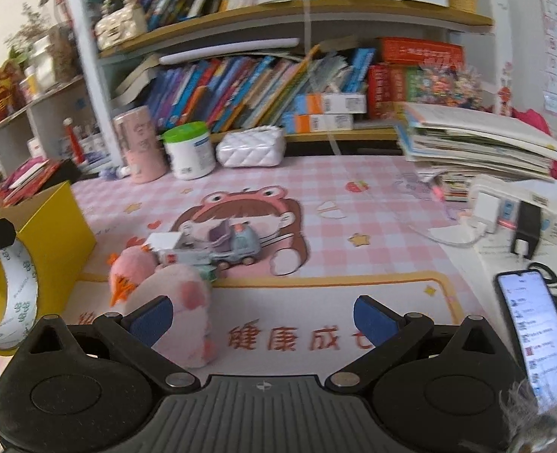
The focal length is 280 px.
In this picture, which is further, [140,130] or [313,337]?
[140,130]

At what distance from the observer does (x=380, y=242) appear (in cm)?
33.4

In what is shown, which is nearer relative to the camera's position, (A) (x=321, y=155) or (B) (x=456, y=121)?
(B) (x=456, y=121)

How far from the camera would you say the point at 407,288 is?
0.269m

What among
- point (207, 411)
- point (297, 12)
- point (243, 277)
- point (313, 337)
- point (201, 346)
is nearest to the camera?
point (207, 411)

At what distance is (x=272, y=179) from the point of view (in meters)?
0.504

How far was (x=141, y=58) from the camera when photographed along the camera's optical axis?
1.986 feet

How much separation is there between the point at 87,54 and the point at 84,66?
0.108 feet

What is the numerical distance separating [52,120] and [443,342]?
118.2 centimetres

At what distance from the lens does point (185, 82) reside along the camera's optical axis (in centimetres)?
59.4

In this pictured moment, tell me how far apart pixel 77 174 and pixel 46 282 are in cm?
61.6

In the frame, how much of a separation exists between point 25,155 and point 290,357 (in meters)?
1.441

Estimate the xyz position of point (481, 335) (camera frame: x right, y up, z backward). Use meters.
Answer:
(0.066, -0.034, -0.068)

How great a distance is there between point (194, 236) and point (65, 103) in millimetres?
954

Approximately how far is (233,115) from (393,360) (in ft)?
2.181

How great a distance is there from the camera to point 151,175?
0.568 m

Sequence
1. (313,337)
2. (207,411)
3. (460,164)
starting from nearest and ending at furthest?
(207,411), (313,337), (460,164)

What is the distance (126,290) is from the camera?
0.815ft

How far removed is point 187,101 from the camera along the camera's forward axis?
622 millimetres

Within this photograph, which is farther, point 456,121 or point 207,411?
point 456,121

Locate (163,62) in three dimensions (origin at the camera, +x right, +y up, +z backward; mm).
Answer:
(-259, 380, -526)

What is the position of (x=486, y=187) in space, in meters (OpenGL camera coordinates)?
(0.289, 0.055, -0.308)

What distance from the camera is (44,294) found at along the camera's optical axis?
249mm
